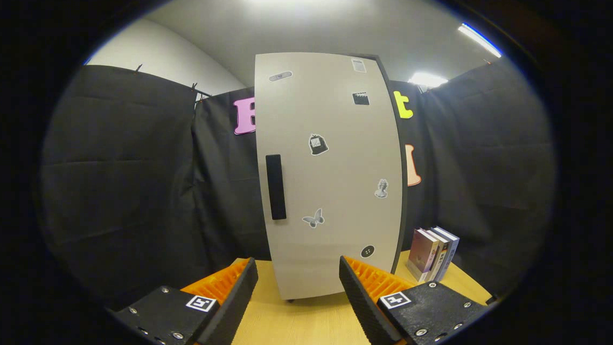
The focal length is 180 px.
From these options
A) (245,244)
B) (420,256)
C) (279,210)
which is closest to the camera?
(279,210)

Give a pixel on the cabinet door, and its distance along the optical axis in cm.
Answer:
[327,173], 36.5 cm

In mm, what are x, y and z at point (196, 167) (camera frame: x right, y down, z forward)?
(-716, -48, 994)

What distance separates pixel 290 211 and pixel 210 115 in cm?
113.0

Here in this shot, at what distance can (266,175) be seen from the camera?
1.119ft

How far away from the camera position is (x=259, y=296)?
0.513 m

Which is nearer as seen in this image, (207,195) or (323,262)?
(323,262)

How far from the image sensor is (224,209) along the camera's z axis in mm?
970

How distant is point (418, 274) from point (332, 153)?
687mm

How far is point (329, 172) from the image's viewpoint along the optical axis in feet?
1.200

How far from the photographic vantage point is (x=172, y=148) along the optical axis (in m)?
0.862

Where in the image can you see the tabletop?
(300, 329)

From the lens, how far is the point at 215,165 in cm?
100.6

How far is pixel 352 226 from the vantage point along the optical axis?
1.228 ft

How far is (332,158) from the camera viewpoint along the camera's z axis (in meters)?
0.367

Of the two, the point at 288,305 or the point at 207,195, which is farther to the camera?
the point at 207,195

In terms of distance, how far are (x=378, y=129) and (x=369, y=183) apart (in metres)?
0.149

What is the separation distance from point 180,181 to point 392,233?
3.661 ft

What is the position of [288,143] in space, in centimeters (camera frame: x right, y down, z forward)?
(-3.5, -6.9, 35.3)
